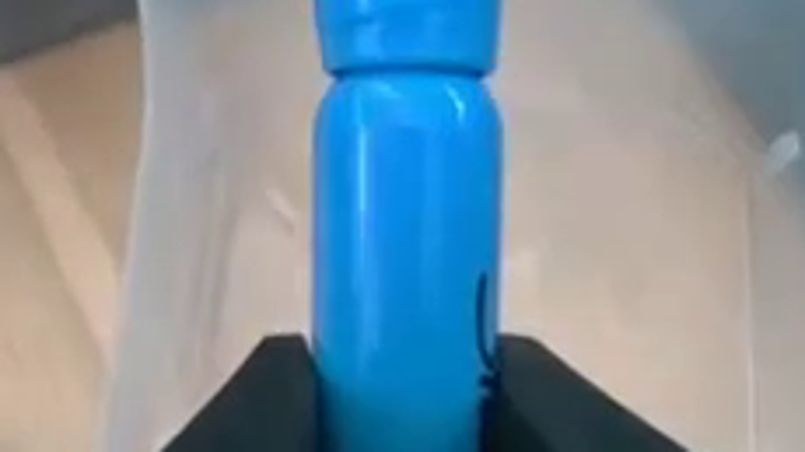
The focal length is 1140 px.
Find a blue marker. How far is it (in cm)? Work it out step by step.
Location: (407, 120)
Edges: (312, 296), (494, 299)
Size in the image = sqrt((494 - 312)^2 + (299 - 296)^2) = 182 px
Physical size: about 1.6 cm
Distance = focal length * physical size / size in the image = 1140 * 1.6 / 182 = 10.0 cm
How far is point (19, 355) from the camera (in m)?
0.25
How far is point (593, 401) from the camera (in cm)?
8.9
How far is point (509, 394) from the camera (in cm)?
9.2
